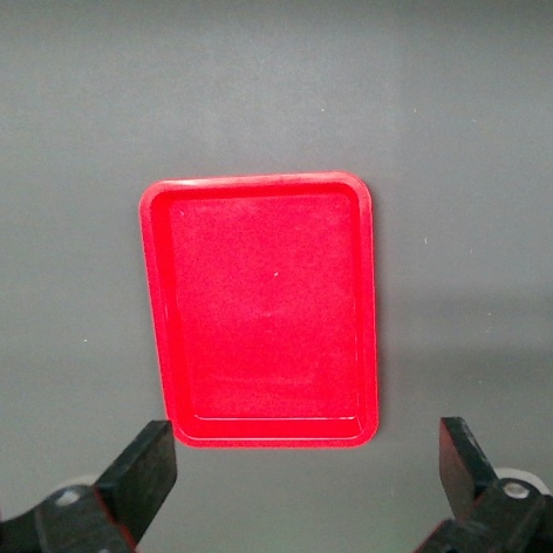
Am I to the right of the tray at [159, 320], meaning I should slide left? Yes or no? yes
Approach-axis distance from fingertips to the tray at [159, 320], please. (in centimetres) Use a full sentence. In the gripper's forward direction, the gap from the tips to the tray at [159, 320] measures 38.4 centimetres.
